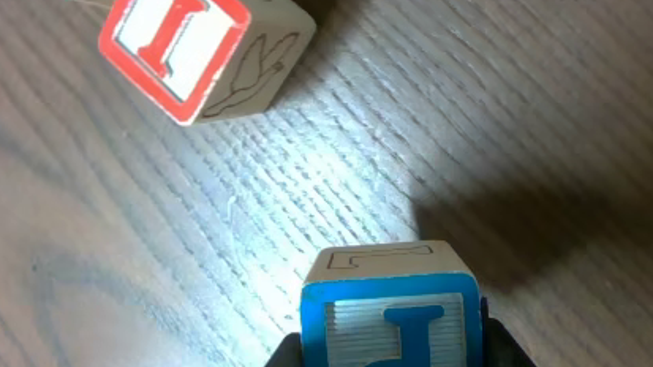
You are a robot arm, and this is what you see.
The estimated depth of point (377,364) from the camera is 0.084m.
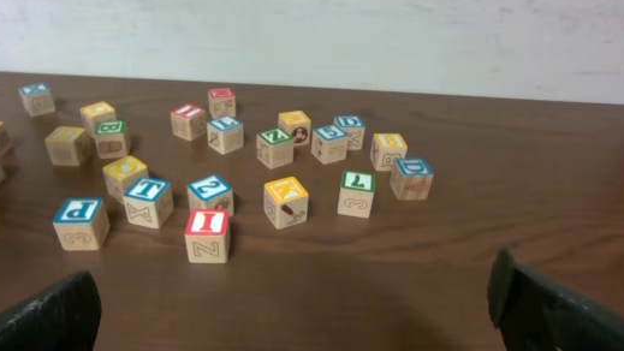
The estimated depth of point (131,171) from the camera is 0.343m.
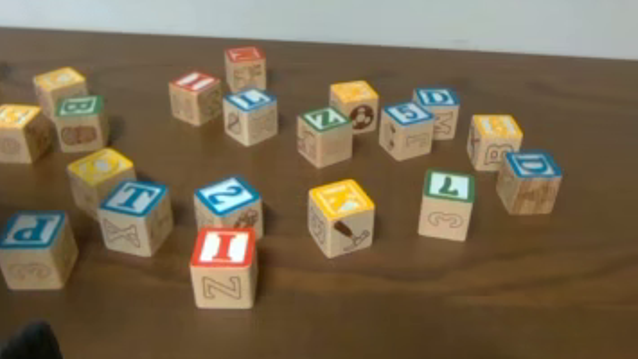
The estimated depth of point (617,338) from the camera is 0.297m.
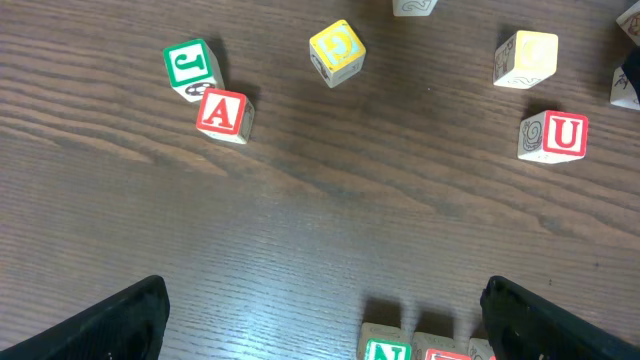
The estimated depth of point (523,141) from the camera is 0.245m.
